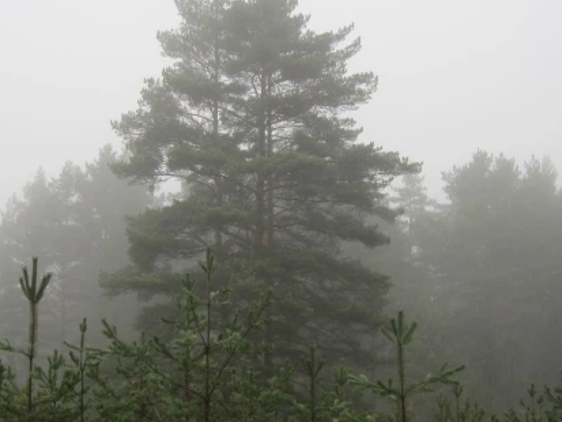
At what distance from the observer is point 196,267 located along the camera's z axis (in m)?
23.3

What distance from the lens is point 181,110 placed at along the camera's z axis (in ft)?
63.2

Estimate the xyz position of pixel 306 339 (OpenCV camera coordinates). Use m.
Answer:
(0.78, 3.90, 17.48)

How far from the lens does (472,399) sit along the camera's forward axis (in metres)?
26.2

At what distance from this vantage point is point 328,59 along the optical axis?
19.2m

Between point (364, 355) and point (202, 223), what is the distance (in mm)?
6372

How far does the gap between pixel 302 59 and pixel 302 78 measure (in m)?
0.66

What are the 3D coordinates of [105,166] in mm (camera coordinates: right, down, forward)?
(-10744, -2690, 35337)

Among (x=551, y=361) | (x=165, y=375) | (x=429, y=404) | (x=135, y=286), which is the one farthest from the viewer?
(x=551, y=361)

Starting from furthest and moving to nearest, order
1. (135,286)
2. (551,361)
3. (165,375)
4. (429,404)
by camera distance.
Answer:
(551,361) > (429,404) > (135,286) > (165,375)

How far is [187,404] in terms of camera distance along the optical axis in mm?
7984

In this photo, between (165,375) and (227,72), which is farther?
(227,72)

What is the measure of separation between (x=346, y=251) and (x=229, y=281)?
59.1ft

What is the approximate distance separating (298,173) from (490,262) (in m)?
18.4

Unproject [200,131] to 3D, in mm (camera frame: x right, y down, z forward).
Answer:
(-2557, -2509, 18534)

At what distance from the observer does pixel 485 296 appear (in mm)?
31369

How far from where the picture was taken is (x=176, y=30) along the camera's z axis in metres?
21.5

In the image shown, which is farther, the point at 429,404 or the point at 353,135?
the point at 429,404

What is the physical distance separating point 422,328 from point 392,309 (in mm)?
2565

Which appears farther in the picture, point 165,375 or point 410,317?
point 410,317

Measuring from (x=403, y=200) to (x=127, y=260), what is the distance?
796 inches

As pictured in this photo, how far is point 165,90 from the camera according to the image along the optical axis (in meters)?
19.1

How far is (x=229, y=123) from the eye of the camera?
19.4 metres
